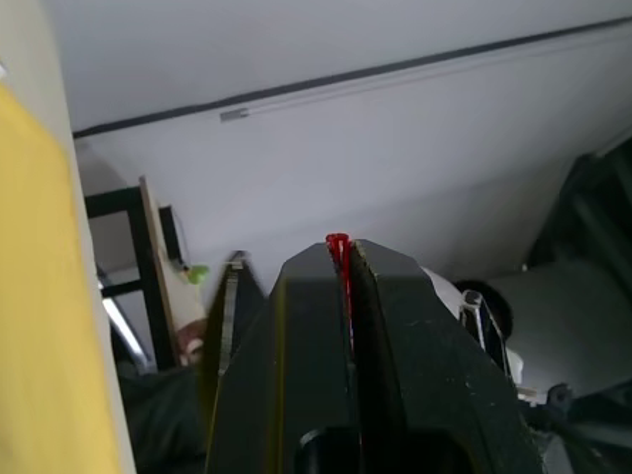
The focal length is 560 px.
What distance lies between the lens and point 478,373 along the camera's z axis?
2.58 inches

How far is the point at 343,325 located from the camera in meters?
0.068

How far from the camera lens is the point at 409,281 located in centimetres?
7.7

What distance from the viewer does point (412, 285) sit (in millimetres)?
77

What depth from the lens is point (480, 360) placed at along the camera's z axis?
0.067 meters

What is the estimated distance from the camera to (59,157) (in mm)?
620

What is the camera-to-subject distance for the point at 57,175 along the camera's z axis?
23.50 inches

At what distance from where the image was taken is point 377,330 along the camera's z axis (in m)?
0.070

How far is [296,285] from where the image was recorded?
7.4 cm
